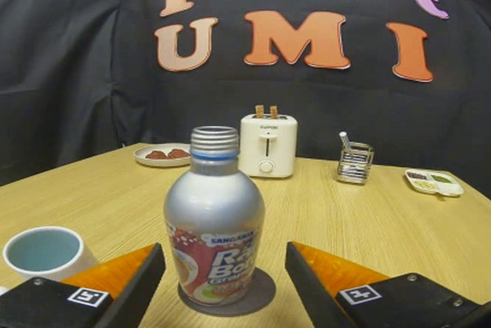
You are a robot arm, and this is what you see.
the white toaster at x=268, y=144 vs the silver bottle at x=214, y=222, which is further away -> white toaster
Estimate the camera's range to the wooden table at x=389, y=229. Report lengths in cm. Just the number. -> 31.2
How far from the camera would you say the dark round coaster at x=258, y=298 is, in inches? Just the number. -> 8.1
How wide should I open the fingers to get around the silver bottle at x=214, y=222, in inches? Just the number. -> 2.7
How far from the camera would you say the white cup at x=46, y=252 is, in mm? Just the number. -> 159
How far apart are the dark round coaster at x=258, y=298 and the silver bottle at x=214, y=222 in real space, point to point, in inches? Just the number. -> 5.6
